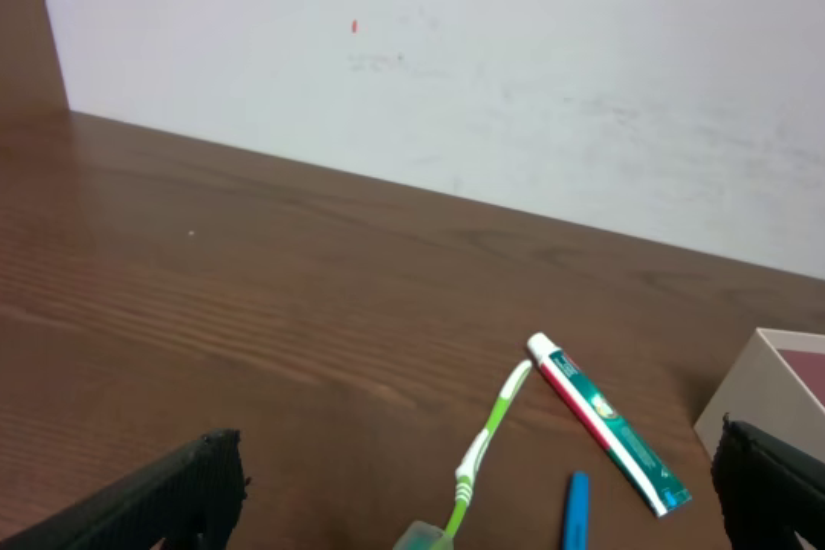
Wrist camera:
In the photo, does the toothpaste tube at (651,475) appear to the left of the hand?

nope

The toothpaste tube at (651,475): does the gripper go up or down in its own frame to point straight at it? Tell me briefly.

It's down.

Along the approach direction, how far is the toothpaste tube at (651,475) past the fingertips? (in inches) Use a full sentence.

The along-axis distance from the fingertips to the toothpaste tube at (651,475) works out to 5.6 in.

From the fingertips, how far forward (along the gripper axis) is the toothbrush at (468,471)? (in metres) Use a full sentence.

Only counting the approach direction, the toothbrush at (468,471) is forward of the fingertip plane by 0.130 m.

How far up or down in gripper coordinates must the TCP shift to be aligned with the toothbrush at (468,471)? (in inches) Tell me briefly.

It's 5.8 in down.

